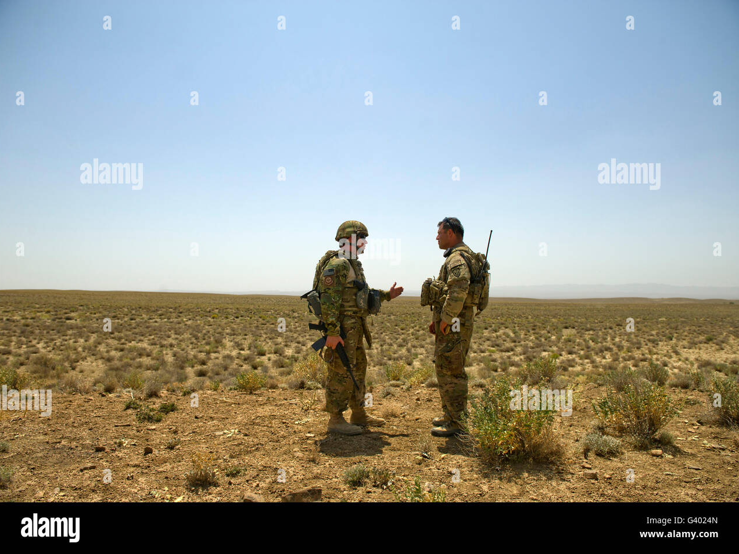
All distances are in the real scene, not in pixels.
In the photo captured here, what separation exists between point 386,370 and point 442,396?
15.9 feet

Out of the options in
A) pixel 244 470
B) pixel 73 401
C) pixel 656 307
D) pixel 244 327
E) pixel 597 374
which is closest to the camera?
pixel 244 470

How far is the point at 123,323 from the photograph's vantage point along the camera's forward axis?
23.1 metres

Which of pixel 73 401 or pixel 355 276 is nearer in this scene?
pixel 355 276

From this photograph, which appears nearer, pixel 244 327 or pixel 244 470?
pixel 244 470

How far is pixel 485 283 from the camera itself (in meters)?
4.88

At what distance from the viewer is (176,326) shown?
22236 millimetres

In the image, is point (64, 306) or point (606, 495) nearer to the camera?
point (606, 495)

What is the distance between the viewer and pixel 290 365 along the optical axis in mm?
11781

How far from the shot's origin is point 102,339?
16.6 m

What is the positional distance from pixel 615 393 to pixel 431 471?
3811 millimetres

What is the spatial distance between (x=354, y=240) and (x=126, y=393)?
531cm

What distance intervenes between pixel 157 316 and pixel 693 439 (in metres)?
30.8

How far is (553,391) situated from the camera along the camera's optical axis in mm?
6643

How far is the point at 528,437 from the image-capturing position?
378cm

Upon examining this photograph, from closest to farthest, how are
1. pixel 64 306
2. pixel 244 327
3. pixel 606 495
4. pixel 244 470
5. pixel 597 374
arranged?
pixel 606 495
pixel 244 470
pixel 597 374
pixel 244 327
pixel 64 306

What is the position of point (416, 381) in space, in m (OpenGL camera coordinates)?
(0.97, -2.17, -7.83)

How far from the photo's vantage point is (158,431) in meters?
4.91

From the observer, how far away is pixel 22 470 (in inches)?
144

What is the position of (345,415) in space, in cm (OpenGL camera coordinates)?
(-36, -210, -575)

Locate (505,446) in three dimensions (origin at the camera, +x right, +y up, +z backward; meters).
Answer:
(1.34, -1.67, -3.73)

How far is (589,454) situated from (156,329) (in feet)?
70.6

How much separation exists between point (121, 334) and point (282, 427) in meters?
17.1
